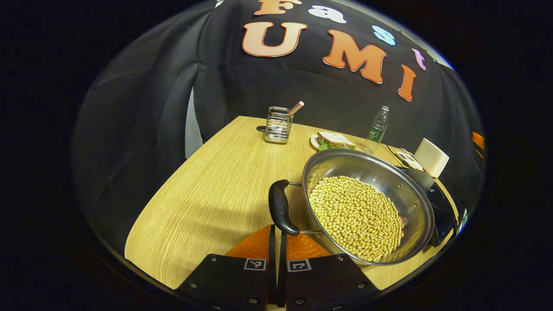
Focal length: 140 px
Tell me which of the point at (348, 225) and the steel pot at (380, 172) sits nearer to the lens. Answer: The point at (348, 225)
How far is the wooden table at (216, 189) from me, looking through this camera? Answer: Approx. 20.9cm
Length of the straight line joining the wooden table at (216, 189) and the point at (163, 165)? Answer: Approx. 54.1cm
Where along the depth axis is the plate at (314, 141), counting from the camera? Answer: Approx. 45.3cm
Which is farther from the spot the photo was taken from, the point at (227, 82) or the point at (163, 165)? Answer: The point at (227, 82)
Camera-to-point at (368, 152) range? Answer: Approx. 47.7cm
